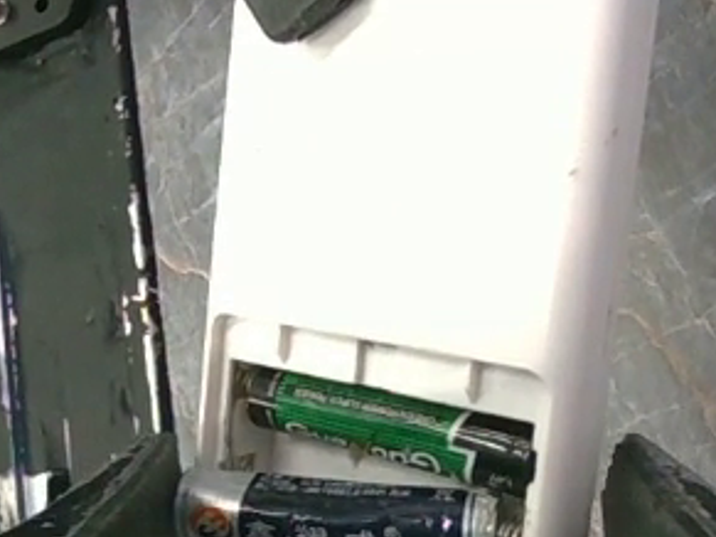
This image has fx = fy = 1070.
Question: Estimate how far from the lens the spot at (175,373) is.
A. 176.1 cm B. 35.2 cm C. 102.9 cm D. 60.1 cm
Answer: B

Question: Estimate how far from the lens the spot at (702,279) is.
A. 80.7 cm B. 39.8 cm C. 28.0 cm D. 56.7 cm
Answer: C

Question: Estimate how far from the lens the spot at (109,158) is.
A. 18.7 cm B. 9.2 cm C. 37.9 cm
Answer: C

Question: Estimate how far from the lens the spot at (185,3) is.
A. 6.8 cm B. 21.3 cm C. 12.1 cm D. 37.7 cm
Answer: D

